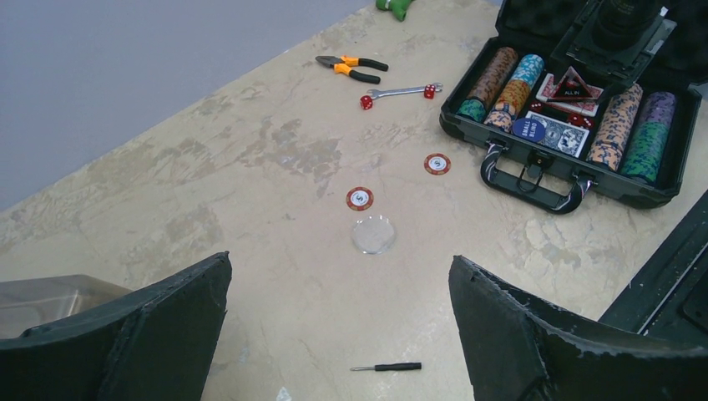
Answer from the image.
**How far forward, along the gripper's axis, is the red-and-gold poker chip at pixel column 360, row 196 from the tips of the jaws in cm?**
28 cm.

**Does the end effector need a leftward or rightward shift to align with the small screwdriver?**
Right.

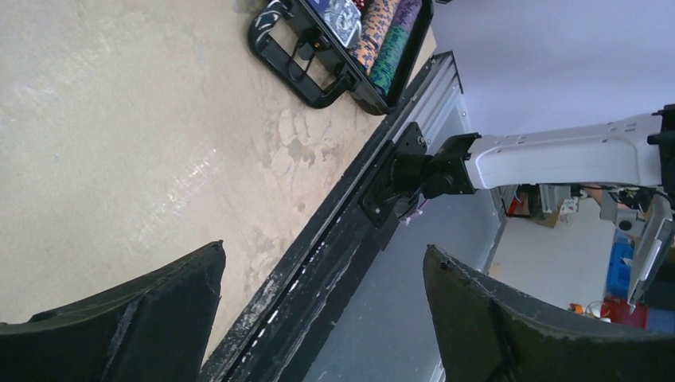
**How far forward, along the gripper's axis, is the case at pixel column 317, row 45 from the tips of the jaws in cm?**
31 cm.

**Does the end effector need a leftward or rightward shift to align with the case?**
Left.

